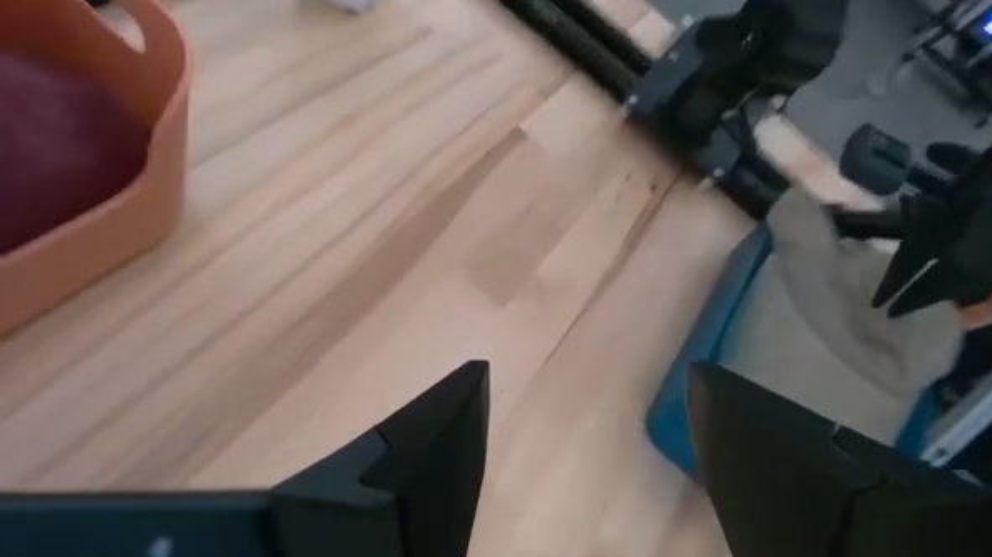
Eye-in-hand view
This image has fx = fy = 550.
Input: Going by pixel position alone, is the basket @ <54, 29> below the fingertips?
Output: No.
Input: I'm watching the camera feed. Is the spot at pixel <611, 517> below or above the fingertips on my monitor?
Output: In the picture, the spot at pixel <611, 517> is below the fingertips.
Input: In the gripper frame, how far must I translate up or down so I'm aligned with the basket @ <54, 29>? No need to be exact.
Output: To bring the jaws onto the basket @ <54, 29> vertically in the wrist view, the gripper should travel 88 millimeters up.
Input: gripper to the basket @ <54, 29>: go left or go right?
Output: With respect to the fingers, the basket @ <54, 29> is located on the left.
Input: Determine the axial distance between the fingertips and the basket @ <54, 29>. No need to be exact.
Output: The approach-axis offset between the TCP and the basket @ <54, 29> is 204 millimeters.
